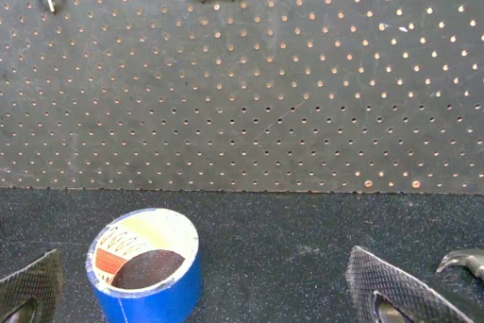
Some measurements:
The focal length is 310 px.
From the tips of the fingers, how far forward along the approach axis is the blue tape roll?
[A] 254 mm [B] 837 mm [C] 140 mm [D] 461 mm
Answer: C
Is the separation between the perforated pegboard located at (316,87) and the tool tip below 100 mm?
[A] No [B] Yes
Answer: A
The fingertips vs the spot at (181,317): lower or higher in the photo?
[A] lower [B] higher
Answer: B
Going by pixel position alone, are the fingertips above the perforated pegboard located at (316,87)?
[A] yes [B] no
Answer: B
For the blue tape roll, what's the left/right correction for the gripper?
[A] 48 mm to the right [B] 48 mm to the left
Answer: B
